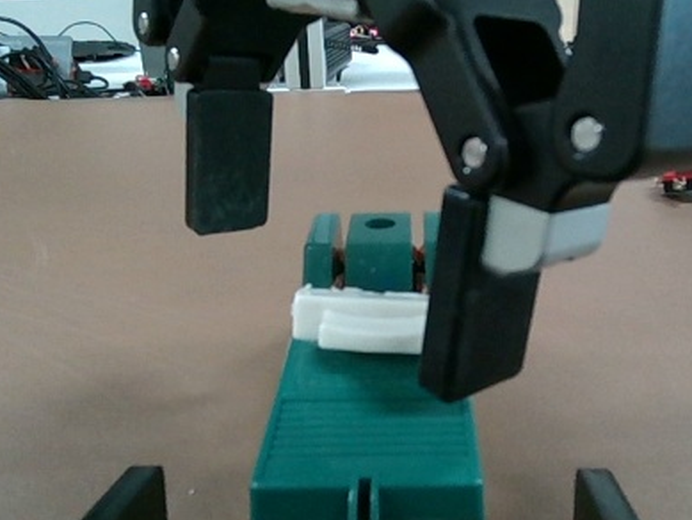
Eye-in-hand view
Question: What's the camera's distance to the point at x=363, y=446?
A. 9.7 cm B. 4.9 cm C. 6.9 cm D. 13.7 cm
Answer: D.

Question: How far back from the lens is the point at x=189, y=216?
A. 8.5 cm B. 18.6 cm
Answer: B.

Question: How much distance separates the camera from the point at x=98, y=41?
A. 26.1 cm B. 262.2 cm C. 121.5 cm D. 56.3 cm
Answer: C.

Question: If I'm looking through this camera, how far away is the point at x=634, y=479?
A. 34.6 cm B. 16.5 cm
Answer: B.

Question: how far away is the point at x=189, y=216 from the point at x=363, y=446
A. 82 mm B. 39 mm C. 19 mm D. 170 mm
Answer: A.

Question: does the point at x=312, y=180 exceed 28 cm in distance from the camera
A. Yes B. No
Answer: A.

